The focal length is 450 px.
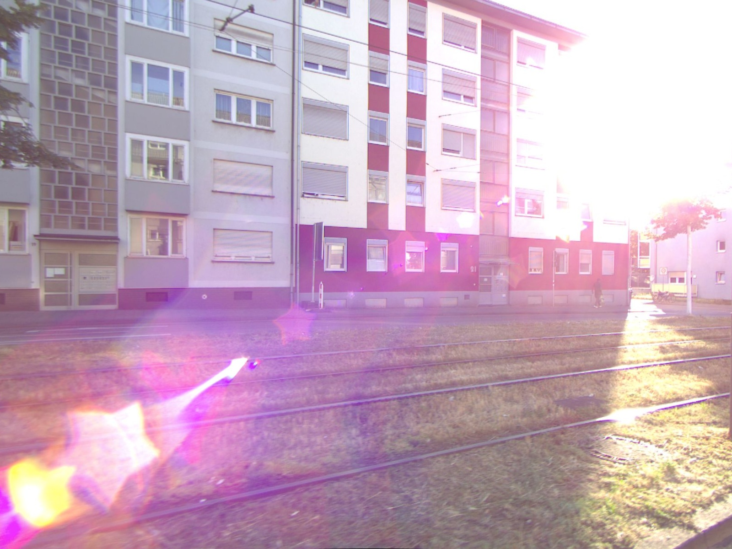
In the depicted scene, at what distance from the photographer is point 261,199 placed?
19521mm

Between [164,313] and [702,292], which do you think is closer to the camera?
[164,313]

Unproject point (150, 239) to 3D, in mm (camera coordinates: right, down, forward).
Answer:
(-8282, -1284, 17510)

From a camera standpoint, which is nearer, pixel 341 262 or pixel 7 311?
pixel 7 311

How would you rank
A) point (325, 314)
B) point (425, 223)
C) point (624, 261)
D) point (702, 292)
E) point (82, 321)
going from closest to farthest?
point (82, 321)
point (325, 314)
point (425, 223)
point (624, 261)
point (702, 292)

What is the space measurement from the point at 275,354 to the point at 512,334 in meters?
5.40

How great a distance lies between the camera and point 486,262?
82.4ft

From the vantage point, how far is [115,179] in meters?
17.0

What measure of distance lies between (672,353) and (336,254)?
15563 mm

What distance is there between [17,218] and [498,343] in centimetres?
1745

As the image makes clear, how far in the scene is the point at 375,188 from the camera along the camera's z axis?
22022 millimetres

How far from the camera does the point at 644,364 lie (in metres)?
6.81

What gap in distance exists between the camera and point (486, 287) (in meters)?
25.2

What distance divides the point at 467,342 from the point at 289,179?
13323 millimetres

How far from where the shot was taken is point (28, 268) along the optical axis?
15.8 metres

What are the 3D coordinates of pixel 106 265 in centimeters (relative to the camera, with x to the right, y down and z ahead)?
(-965, -32, 1693)

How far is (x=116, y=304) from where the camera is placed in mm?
17081

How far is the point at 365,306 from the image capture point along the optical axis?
20135mm

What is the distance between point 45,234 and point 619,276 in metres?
31.5

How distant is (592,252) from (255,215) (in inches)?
843

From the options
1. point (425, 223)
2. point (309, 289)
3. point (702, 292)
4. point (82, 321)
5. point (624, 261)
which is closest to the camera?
point (82, 321)

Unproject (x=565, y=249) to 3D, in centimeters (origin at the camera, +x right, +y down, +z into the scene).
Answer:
(1233, -150, 2764)

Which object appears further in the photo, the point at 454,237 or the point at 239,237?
the point at 454,237
